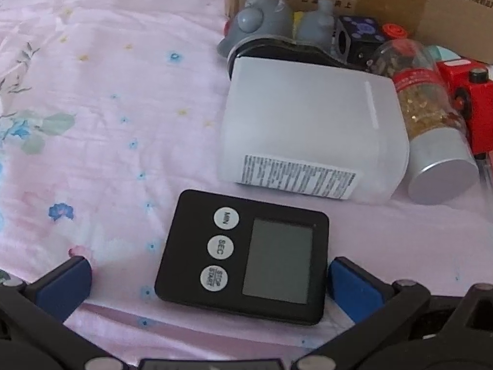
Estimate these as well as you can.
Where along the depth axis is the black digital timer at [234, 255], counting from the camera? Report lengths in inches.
5.7in

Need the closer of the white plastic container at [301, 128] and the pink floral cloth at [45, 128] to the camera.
the white plastic container

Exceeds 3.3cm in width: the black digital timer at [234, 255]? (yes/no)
yes

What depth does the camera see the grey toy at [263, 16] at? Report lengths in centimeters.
20.3cm

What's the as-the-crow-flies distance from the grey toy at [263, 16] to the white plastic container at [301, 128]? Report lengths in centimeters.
9.6cm

